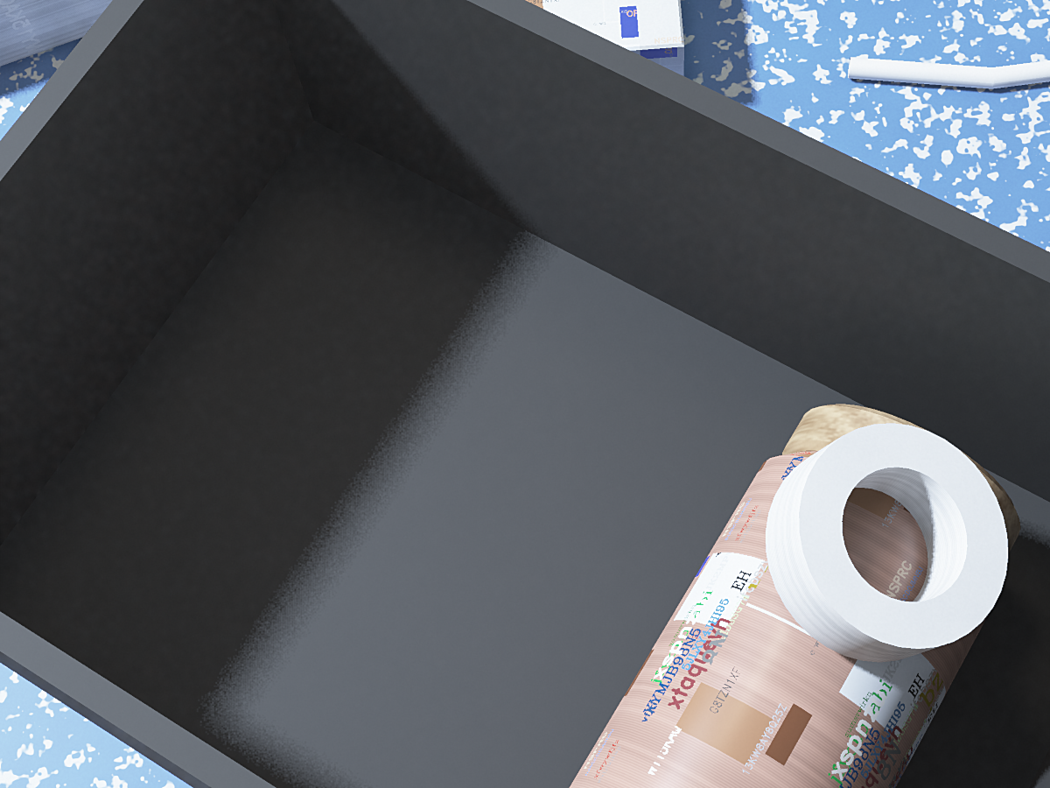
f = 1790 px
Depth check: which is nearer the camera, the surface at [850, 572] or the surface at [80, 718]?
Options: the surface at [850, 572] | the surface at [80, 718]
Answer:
the surface at [850, 572]
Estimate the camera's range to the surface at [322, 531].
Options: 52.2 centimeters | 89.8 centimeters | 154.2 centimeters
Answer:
52.2 centimeters
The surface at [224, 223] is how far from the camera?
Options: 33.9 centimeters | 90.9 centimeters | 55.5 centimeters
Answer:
55.5 centimeters
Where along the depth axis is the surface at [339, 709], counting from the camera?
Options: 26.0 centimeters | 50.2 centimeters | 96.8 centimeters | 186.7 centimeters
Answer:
50.2 centimeters
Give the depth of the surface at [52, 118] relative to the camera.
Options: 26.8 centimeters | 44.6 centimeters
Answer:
44.6 centimeters
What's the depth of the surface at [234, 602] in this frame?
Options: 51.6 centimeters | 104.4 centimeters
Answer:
51.6 centimeters
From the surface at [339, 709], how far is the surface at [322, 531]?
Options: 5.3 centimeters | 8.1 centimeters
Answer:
5.3 centimeters
